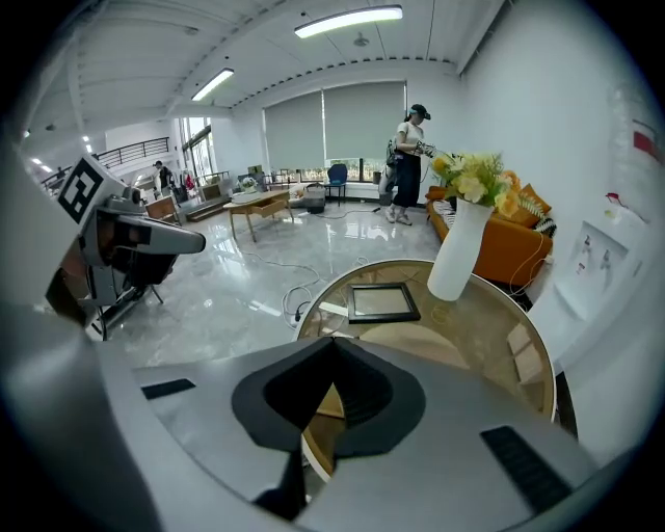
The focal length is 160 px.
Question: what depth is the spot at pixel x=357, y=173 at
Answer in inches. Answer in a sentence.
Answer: The spot at pixel x=357, y=173 has a depth from the camera of 126.7 inches.

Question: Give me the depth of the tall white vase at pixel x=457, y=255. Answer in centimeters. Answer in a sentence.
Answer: The estimated depth of the tall white vase at pixel x=457, y=255 from the camera is 29.6 centimeters.

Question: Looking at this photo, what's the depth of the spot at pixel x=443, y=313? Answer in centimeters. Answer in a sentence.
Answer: The spot at pixel x=443, y=313 appears at a camera distance of 31.4 centimeters.

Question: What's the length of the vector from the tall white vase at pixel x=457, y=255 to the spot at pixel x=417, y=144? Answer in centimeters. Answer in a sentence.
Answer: The distance from the tall white vase at pixel x=457, y=255 to the spot at pixel x=417, y=144 is 183.0 centimeters.

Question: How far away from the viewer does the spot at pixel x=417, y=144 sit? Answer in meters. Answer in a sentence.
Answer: Along the camera's viewing axis, the spot at pixel x=417, y=144 is 1.425 meters out.

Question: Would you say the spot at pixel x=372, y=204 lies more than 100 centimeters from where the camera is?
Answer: Yes.

